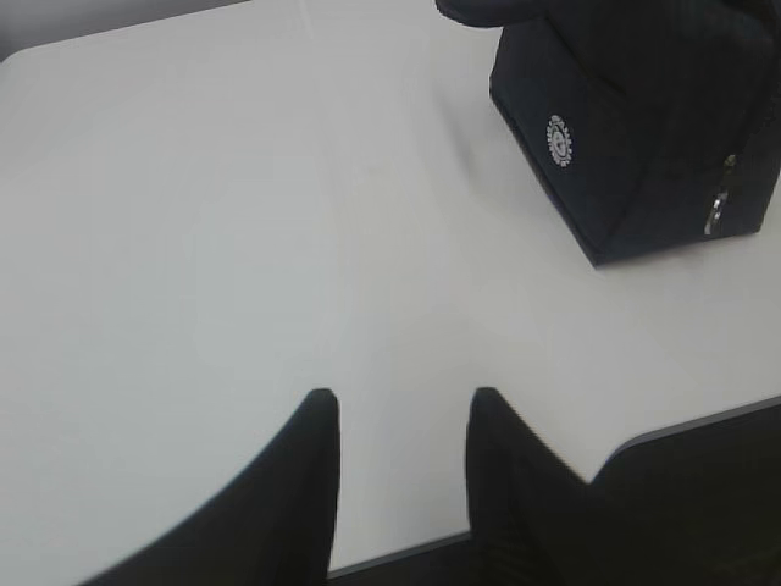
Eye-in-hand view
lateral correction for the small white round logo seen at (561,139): Right
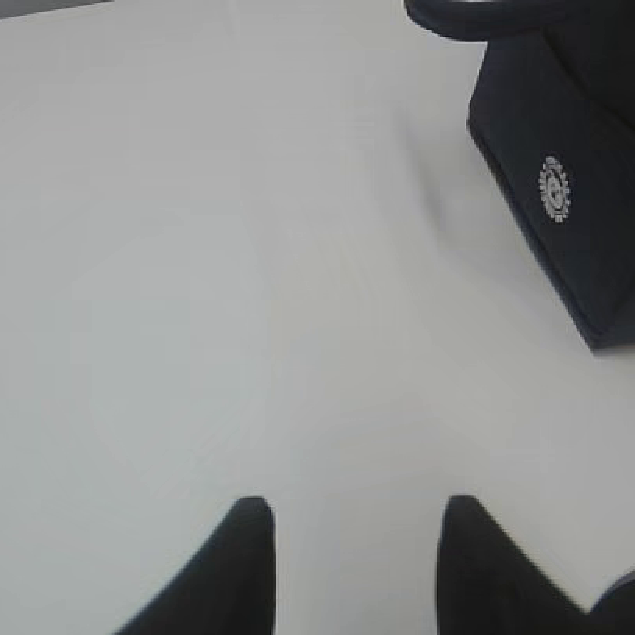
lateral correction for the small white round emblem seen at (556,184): Right
